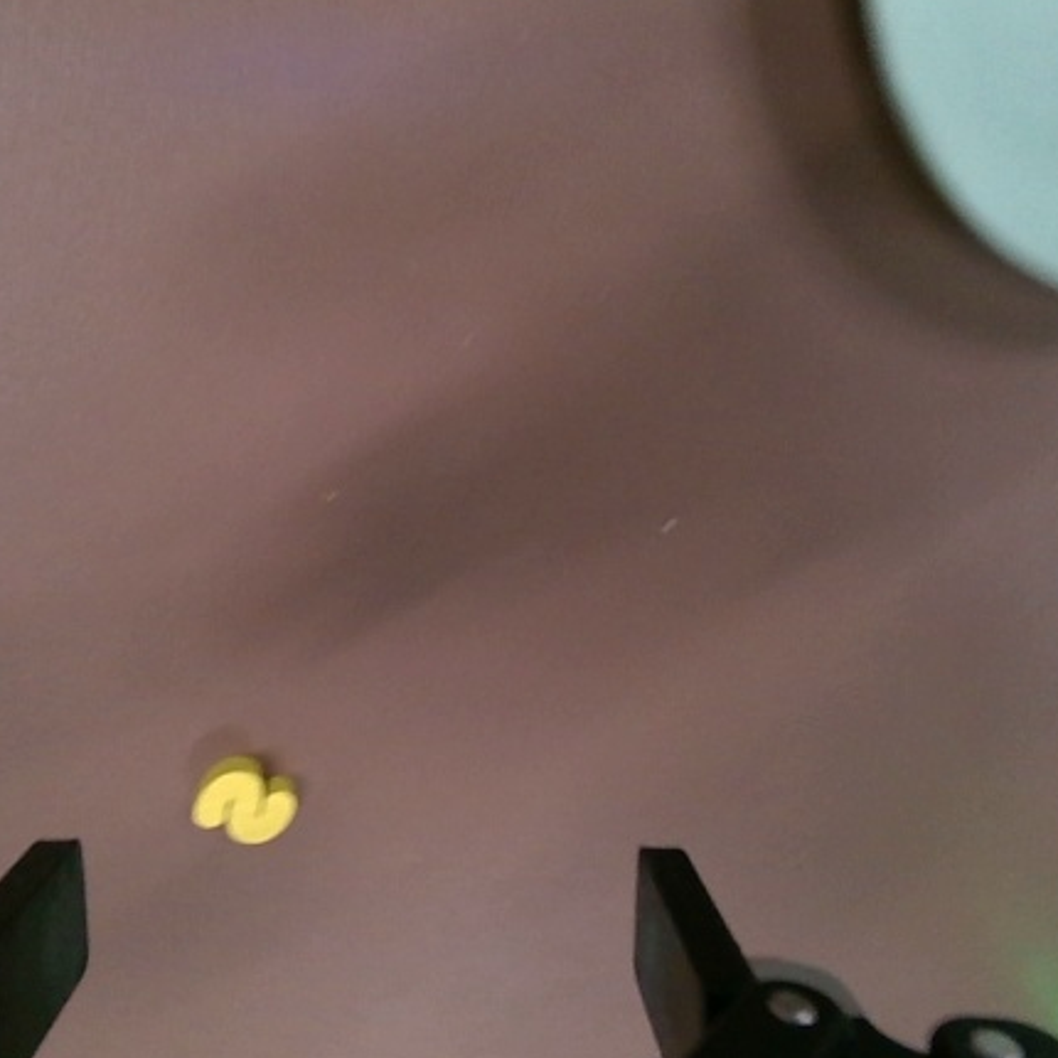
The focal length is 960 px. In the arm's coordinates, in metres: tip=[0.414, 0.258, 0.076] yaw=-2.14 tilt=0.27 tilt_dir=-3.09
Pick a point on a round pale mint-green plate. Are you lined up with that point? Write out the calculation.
Round pale mint-green plate: pixel (1046, 52)
Where the gripper would land: (330, 643)
Offset right in the picture ≈ 0.170 m
Offset up in the picture ≈ 0.141 m
Picture right, in the arm's axes = (cos(yaw), sin(yaw)) = (cos(-2.14), sin(-2.14)) = (-0.539, -0.842)
Picture up, in the arm's axes = (-sin(yaw), cos(yaw)) = (0.842, -0.539)
Move = offset right × picture right + offset up × picture up = 0.170 × (-0.539, -0.842) + 0.141 × (0.842, -0.539) = (0.027, -0.219) m
New position = tip + move = (0.414, 0.258) + (0.027, -0.219) = (0.441, 0.039) m
Length of the move = √(0.027² + (-0.219)²) = 0.221 m
Lined up (within 0.02 m)? 0.221 ≥ 0.02, so no
